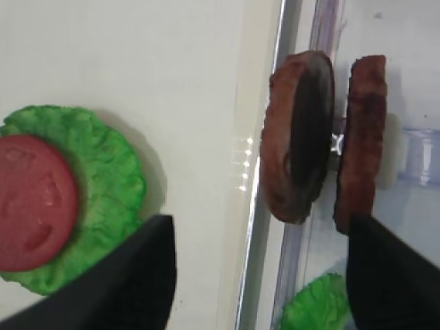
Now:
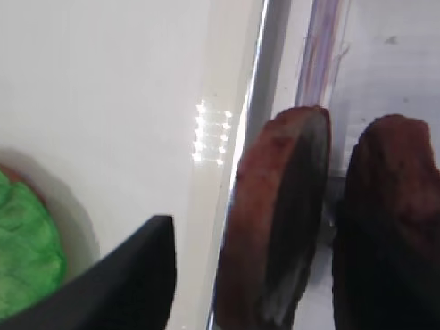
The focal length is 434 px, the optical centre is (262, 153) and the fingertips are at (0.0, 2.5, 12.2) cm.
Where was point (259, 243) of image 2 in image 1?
[285, 120]
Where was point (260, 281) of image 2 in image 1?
[286, 142]
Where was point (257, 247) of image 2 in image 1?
[284, 122]
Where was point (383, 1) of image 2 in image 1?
out of view
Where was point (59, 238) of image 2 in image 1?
[141, 166]
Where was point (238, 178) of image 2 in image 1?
[271, 87]
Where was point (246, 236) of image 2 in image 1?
[277, 117]
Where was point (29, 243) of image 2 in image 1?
[119, 171]
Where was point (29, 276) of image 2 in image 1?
[120, 195]
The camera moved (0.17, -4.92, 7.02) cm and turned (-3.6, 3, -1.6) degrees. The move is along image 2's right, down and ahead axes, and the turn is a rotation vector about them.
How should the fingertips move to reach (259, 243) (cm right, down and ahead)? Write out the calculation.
Match in image 1: (285, 120)
Lens distortion: small
With the camera's turn undone = (285, 120) rotated by (3.6, -3, 1.6) degrees = (264, 93)
Shift in y = 93 - 243 = -150 px
Pixels from centre = 93 - 153 = -60 px
Depth = (focal length * move down - pixels from centre * move ahead) / shift = (434 * (-4.92) - (-60) * 7.02) / (-150) = (-2135.28 - (-421.2)) / (-150) = -1714.08 / (-150) = 11.4 cm
Right of the camera = (x - centre x) * depth / focal length = (259 - 262) * 11.4 / 434 = -0.1 cm
Down from the camera = (y - centre y) * depth / focal length = (243 - 153) * 11.4 / 434 = 2.4 cm
From the fingertips = (right, down, depth) - fingertips = (-0.1, 2.4, 11.4) - (0.0, 2.5, 12.2) = (-0.1, -0.1, -0.8) cm
Between the fingers? yes
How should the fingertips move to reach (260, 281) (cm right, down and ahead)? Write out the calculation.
Match in image 1: (286, 142)
Lens distortion: small
With the camera's turn undone = (286, 142) rotated by (3.6, -3, 1.6) degrees = (264, 115)
Shift in y = 115 - 281 = -166 px
Pixels from centre = 115 - 153 = -38 px
Depth = (focal length * move down - pixels from centre * move ahead) / shift = (434 * (-4.92) - (-38) * 7.02) / (-166) = (-2135.28 - (-266.76)) / (-166) = -1868.52 / (-166) = 11.3 cm
Right of the camera = (x - centre x) * depth / focal length = (260 - 262) * 11.3 / 434 = -0.1 cm
Down from the camera = (y - centre y) * depth / focal length = (281 - 153) * 11.3 / 434 = 3.3 cm
From the fingertips = (right, down, depth) - fingertips = (-0.1, 3.3, 11.3) - (0.0, 2.5, 12.2) = (-0.1, 0.8, -0.9) cm
Between the fingers? yes
